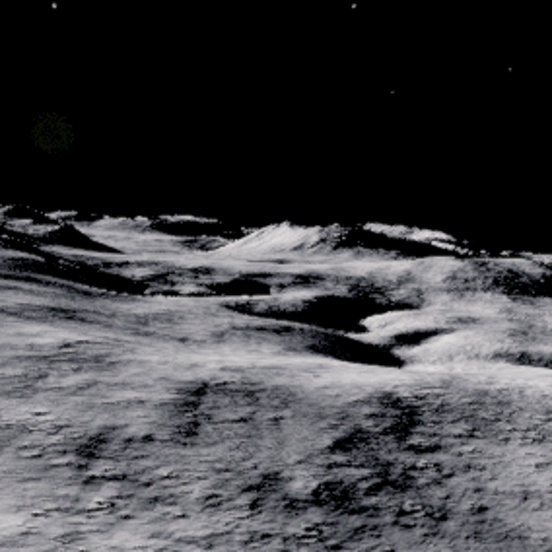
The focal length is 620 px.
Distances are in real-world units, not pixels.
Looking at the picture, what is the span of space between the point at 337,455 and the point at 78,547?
933 inches

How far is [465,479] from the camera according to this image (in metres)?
47.3

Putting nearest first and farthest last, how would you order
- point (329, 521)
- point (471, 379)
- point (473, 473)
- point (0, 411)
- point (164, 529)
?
point (164, 529), point (329, 521), point (0, 411), point (473, 473), point (471, 379)

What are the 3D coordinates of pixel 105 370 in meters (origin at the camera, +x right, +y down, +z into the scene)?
(-17.06, 9.43, 59.51)

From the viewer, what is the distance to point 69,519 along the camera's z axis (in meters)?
30.3

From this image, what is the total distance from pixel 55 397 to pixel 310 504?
23054 millimetres

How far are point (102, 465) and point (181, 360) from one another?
32410mm

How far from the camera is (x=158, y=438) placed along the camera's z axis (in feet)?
146

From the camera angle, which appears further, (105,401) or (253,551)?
(105,401)

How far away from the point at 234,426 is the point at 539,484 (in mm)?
21615

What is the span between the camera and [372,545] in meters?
35.6

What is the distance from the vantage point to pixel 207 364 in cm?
7039

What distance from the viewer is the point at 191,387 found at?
190ft

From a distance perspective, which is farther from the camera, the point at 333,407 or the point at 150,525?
the point at 333,407

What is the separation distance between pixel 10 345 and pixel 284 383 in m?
29.7

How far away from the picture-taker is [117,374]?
58.8 meters

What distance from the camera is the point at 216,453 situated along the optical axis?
43.7 metres

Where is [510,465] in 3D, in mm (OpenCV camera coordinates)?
(16684, 14140, 51220)

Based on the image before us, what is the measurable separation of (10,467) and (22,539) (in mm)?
9471

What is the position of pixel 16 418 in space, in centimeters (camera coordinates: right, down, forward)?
(-1929, 1067, 4373)

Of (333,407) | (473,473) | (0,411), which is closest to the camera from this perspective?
(0,411)

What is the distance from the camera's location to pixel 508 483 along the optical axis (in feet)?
157

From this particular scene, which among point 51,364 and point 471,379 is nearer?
point 51,364
